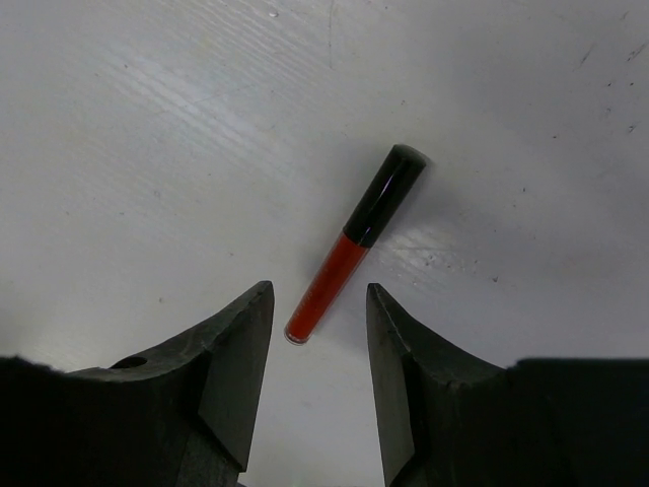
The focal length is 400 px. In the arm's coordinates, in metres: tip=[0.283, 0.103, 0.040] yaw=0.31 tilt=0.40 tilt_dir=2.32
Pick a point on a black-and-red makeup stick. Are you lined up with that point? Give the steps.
Black-and-red makeup stick: at (355, 238)
Where the gripper would land: (327, 265)
Offset right in the image ≈ 0.011 m
Offset up in the image ≈ 0.015 m
Image right, in the arm's axes = (cos(yaw), sin(yaw)) = (cos(0.31), sin(0.31)) = (0.952, 0.305)
Image up, in the arm's axes = (-sin(yaw), cos(yaw)) = (-0.305, 0.952)
Move = offset right * image right + offset up * image up = 0.011 * (0.952, 0.305) + 0.015 * (-0.305, 0.952) = (0.006, 0.018) m
New position = tip + move = (0.283, 0.103) + (0.006, 0.018) = (0.289, 0.121) m
Distance to move = sqrt(0.006^2 + 0.018^2) = 0.019 m
Lined up (within 0.02 m)? 0.019 < 0.02, so yes
